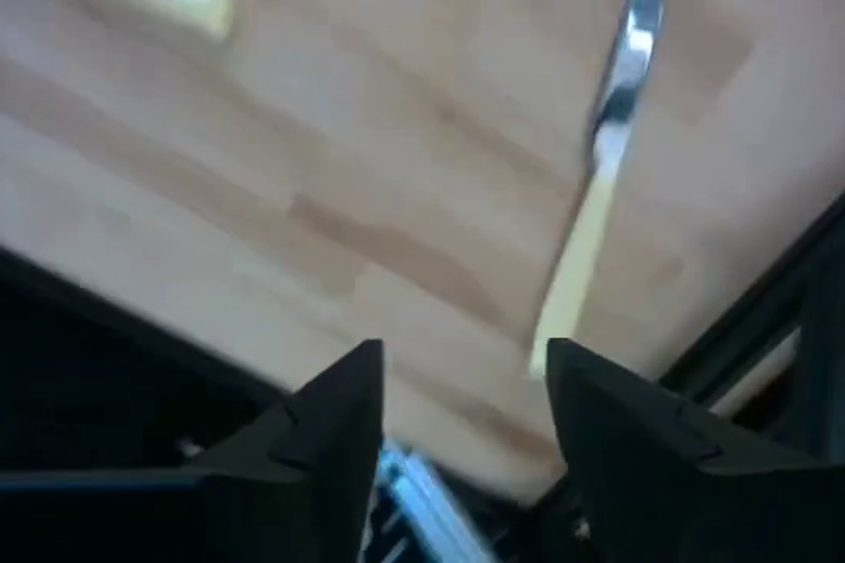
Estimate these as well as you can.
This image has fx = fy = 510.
Operator: gripper-frame offset to the pale knife @ column 595, row 204? No need to be exact. Reply in plain English.
Robot: 7 centimetres right, 0 centimetres up and 14 centimetres forward in the gripper frame.
